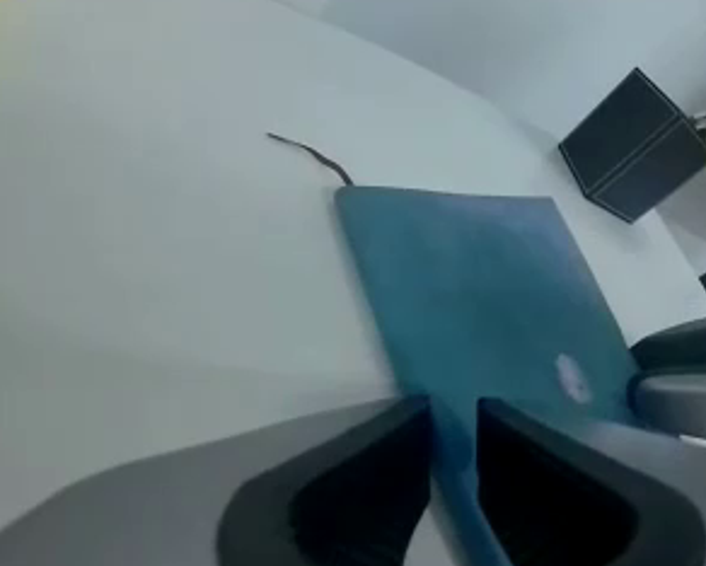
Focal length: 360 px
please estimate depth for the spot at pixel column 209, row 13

The camera is 19.3 centimetres from the spot at pixel column 209, row 13.

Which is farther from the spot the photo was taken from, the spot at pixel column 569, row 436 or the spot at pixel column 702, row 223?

That's the spot at pixel column 702, row 223.

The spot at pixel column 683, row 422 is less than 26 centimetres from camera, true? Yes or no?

Yes.

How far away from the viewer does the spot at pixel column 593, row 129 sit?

Estimated at 27.9 centimetres.

